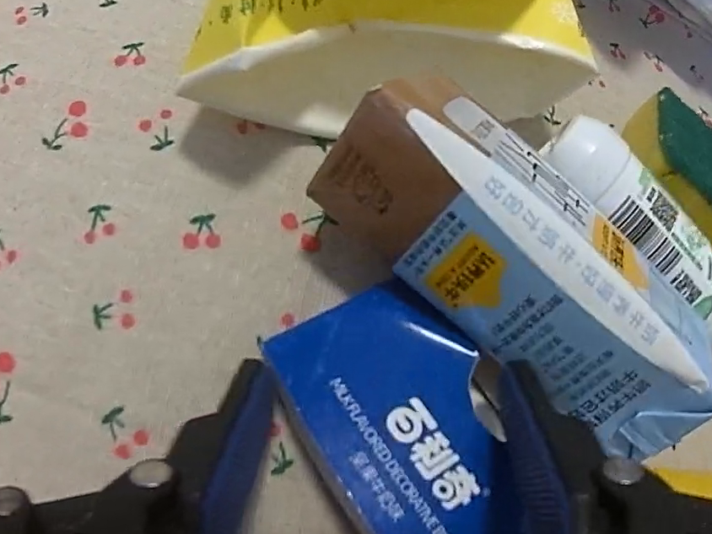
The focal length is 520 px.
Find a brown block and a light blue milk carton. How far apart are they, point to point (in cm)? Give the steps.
Brown block: at (381, 177), depth ≈ 10.9 cm
Light blue milk carton: at (556, 304), depth ≈ 10.4 cm
Gap in the image plane ≈ 4.5 cm
Depth gap = 10.9 − 10.4 = 0.5 cm
Straight-line distance = √(gap in the image plane² + depth gap²) = √(4.5² + 0.5²) = 4.5 cm
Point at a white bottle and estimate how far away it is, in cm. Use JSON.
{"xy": [650, 219], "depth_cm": 14.8}
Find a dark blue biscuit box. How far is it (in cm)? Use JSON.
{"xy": [407, 453], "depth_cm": 10.9}
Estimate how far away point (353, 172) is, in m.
0.112
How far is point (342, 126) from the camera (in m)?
0.160
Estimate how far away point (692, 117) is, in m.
0.188
